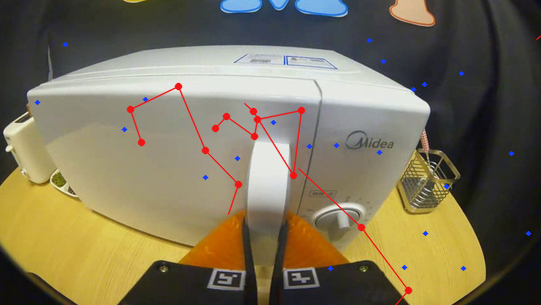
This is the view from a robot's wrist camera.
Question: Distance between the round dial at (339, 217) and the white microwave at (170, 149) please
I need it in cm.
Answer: 12.8 cm.

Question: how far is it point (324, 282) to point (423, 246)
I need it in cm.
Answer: 30.3 cm.

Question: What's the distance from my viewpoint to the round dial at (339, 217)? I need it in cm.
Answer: 14.4 cm.

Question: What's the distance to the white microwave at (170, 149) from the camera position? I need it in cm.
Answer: 12.2 cm.

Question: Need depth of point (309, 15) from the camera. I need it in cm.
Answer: 42.8 cm.

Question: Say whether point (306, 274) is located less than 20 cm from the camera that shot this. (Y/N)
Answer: Y.

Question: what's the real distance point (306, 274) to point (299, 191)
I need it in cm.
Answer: 6.9 cm.

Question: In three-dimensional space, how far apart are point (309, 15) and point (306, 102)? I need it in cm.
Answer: 50.2 cm.

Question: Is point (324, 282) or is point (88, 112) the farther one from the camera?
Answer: Point (88, 112).

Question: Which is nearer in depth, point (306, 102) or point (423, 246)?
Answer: Point (306, 102).

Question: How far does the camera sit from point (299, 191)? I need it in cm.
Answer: 13.6 cm.

